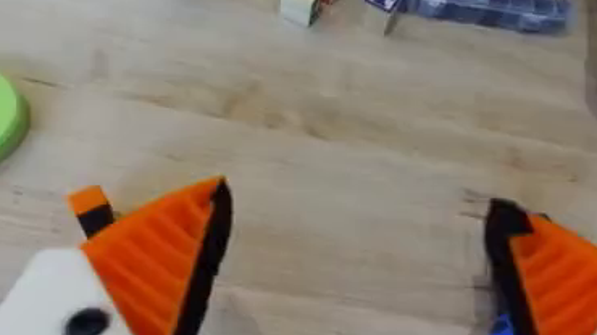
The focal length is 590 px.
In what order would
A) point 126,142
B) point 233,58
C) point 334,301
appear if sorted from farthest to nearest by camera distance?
point 233,58 > point 126,142 > point 334,301

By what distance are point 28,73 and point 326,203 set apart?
0.261 meters

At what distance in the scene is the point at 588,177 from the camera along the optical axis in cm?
50.9

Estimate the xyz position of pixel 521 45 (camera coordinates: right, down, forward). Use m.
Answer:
(0.225, -0.123, 0.578)

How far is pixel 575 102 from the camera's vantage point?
0.551 m

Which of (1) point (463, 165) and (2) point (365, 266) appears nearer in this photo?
(2) point (365, 266)

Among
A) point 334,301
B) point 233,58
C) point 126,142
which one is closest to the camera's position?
point 334,301

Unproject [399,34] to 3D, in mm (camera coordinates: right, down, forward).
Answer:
(98, -129, 565)

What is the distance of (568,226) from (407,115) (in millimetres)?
168

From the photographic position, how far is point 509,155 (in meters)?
0.510

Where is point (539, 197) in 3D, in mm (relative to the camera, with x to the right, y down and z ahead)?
(208, 26, 493)

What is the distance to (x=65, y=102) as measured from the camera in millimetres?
485

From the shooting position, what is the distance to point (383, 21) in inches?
21.59

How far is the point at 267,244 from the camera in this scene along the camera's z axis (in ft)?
1.459

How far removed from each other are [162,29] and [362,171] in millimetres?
218

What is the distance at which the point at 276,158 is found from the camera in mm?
481

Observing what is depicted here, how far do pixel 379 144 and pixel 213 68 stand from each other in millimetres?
158

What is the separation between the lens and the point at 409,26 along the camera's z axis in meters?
0.571

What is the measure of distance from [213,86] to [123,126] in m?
0.081

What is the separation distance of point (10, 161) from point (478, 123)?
0.382m

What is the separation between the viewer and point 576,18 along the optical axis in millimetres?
609

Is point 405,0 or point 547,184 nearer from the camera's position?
point 547,184
